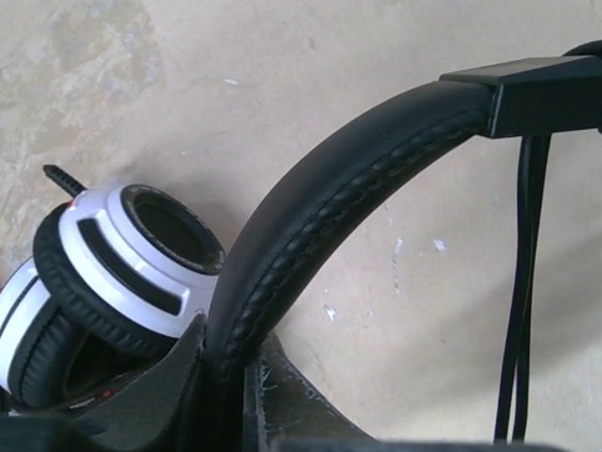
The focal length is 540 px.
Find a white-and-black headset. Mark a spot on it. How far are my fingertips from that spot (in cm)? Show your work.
Where the fingertips would meet: at (238, 326), depth ≈ 14.8 cm
White-and-black headset: at (105, 296), depth ≈ 24.0 cm
Ahead = object depth − fingertip depth = 24.0 − 14.8 = 9.2 cm
Right of the fingertips ≈ -6.4 cm
Down from the fingertips ≈ 0.2 cm
Straight-line distance = √(ahead² + right² + down²) = √(9.2² + (-6.4)² + 0.2²) = 11.2 cm
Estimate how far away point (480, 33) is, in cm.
28.6
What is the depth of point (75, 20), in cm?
36.3
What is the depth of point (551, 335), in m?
0.275
